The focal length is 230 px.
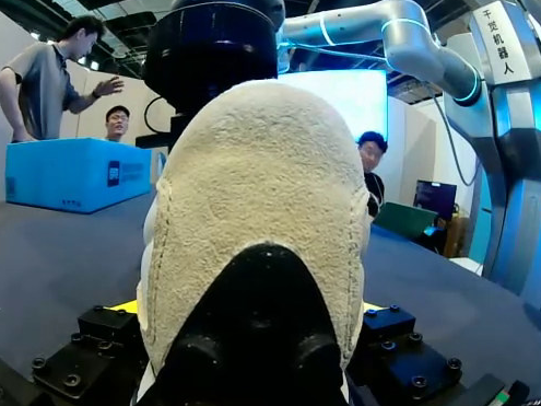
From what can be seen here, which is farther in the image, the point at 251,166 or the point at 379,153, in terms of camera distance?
the point at 379,153

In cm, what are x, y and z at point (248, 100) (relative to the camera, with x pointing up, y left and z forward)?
(3.5, 0.7, 7.4)

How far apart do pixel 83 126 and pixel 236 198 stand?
105.98 inches

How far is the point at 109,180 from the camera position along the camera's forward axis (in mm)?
401

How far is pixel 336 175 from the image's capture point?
0.078 m

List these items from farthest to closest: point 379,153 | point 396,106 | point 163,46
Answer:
point 396,106
point 379,153
point 163,46

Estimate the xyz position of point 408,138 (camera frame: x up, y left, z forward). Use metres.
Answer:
(0.756, -1.638, 2.306)

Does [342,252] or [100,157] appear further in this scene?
[100,157]

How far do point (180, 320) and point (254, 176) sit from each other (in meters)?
0.049

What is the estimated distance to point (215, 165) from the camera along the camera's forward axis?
70 mm

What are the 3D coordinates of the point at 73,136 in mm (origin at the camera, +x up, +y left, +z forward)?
(715, 2007, 1670)

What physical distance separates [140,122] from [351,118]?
7.501 ft

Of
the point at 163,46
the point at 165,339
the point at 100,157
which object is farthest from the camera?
the point at 100,157

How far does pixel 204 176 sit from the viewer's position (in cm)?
7.0

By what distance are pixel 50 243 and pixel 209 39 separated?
28.0 cm

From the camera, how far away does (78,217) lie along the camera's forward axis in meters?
0.298

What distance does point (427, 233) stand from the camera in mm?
1865

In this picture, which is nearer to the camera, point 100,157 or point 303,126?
point 303,126

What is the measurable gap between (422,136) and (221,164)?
315.0 centimetres

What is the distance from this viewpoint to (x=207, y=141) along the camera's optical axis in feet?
0.235

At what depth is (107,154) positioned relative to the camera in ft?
1.242

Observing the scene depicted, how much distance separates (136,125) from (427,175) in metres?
3.680

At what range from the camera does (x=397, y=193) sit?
236.7 centimetres
